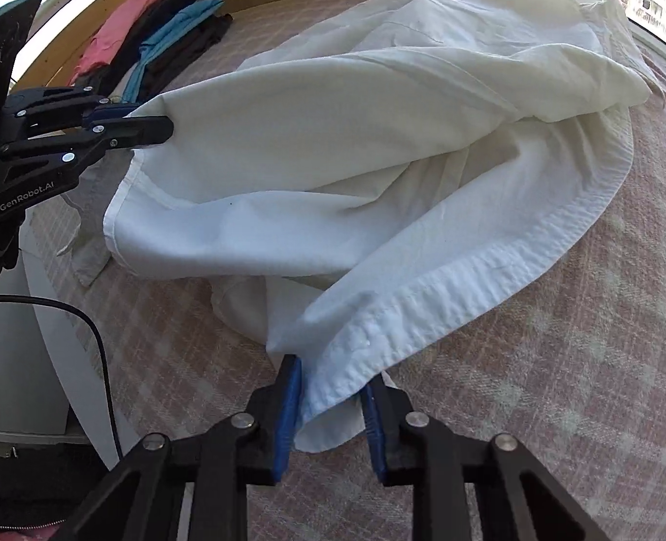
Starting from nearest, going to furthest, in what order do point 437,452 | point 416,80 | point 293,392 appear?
point 437,452 → point 293,392 → point 416,80

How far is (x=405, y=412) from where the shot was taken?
77mm

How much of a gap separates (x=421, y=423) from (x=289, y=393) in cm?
4.1

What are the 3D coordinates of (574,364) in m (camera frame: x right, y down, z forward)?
(0.128, 0.048, 0.113)

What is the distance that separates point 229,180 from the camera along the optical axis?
0.156 m

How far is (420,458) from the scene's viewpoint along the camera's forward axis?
5.8 cm

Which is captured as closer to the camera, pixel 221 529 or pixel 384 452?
pixel 221 529

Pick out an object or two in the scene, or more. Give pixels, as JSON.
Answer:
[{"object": "table", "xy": [595, 351]}, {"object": "thick stitched waistband", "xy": [450, 302]}]

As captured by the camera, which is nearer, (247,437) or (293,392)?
(247,437)

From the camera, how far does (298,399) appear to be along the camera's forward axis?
0.092 meters

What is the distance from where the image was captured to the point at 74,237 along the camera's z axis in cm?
22.3

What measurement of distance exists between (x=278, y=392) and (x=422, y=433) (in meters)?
0.044

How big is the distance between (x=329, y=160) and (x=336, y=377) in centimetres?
11.6

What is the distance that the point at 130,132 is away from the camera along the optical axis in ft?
0.397

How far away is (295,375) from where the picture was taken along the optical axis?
97 mm

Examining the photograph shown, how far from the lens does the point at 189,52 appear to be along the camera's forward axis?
1.117 ft

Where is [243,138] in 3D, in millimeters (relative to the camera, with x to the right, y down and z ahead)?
(-48, -72, 146)

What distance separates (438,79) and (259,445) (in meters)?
0.168
